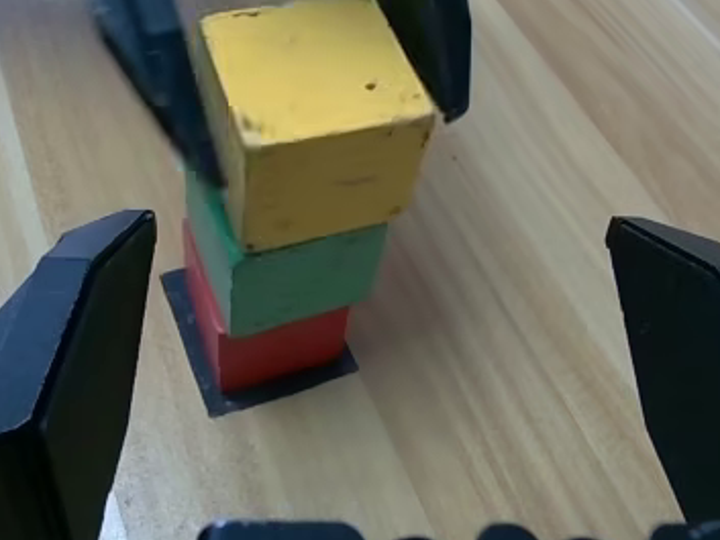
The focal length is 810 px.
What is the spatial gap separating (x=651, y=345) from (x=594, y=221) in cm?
19.7

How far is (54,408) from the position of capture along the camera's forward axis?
82 millimetres

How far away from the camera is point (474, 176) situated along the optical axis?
0.313 m

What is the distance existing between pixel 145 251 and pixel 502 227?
0.201 metres

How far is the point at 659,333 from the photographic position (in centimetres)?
11.7

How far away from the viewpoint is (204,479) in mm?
234

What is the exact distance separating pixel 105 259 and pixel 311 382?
0.159m

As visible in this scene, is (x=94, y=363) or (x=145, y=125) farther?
(x=145, y=125)

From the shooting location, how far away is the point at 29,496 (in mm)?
83

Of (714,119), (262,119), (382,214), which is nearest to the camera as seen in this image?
(262,119)

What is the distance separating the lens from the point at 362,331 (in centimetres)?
26.8

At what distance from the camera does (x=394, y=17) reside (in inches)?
7.40

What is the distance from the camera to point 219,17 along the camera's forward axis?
0.576ft

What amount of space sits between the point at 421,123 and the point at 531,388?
125 mm

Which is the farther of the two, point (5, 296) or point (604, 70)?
point (604, 70)

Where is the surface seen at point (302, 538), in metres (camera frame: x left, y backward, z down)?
(0.004, -0.063, 0.021)

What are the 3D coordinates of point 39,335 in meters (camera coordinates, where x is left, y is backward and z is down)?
(0.036, -0.089, 0.007)

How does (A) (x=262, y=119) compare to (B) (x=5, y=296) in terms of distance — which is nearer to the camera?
(A) (x=262, y=119)

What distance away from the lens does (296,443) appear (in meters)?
0.244

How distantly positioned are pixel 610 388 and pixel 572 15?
0.621 feet

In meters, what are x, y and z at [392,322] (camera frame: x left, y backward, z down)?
(-0.011, -0.272, 0.017)

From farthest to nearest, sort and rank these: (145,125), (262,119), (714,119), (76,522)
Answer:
(714,119) > (145,125) > (262,119) > (76,522)

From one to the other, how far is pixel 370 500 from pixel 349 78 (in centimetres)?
12.7
